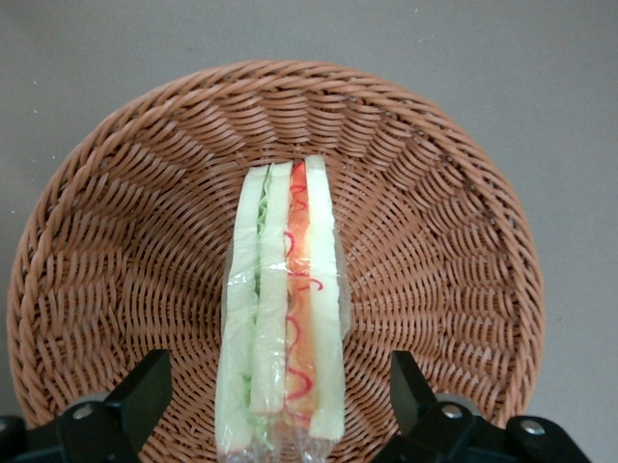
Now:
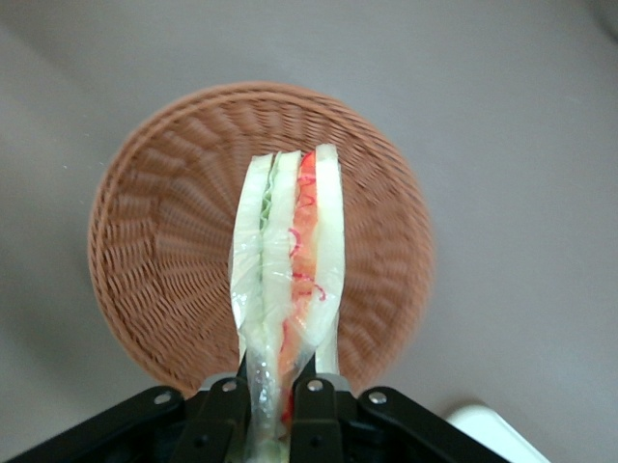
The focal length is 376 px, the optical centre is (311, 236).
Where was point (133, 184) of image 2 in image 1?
[101, 196]
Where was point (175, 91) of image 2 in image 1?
[181, 67]
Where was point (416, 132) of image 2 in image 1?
[506, 167]
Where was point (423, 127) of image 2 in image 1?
[516, 162]
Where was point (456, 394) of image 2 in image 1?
out of view
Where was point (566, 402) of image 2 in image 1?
out of view
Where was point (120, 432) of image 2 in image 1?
on the gripper
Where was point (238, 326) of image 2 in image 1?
moved
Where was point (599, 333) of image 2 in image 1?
out of view
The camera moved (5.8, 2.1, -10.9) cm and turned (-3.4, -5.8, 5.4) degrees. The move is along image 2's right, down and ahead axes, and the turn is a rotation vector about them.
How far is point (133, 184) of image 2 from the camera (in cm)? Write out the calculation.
Same point in image 1: (101, 196)
Lens distortion: small
Without the rotation = (101, 196) rotated by (3.4, 5.8, -5.4) degrees = (144, 193)
Parallax in x = 144 - 133 = 11 px
Pixels from centre = 144 - 311 = -167 px
Depth = (focal length * move right - pixels from centre * move ahead) / parallax = (376 * 5.8 - (-167) * (-10.9)) / 11 = (2180.8 - 1820.3) / 11 = 360.5 / 11 = 32.8 cm
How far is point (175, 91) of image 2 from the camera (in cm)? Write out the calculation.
Same point in image 1: (181, 67)
Lens distortion: small
Without the rotation = (181, 67) rotated by (3.4, 5.8, -5.4) degrees = (203, 57)
Parallax in y = 57 - 91 = -34 px
Pixels from centre = 57 - 236 = -179 px
Depth = (focal length * move down - pixels from centre * move ahead) / parallax = (376 * 2.1 - (-179) * (-10.9)) / (-34) = (789.6 - 1951.1) / (-34) = -1161.5 / (-34) = 34.2 cm
